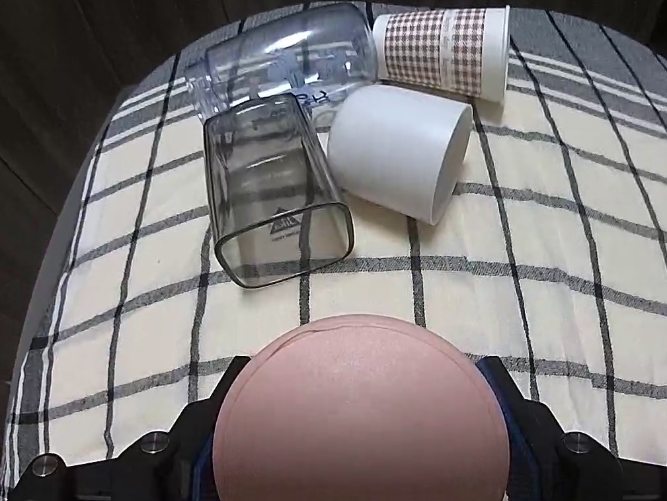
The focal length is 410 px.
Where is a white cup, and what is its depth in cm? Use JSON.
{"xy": [397, 143], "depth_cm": 18.9}
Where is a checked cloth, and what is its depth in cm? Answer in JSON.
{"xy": [603, 251], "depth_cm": 22.1}
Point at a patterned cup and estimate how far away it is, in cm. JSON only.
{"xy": [456, 51], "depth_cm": 23.5}
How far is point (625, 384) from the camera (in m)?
0.184
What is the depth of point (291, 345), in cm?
8.0
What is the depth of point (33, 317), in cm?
68.4
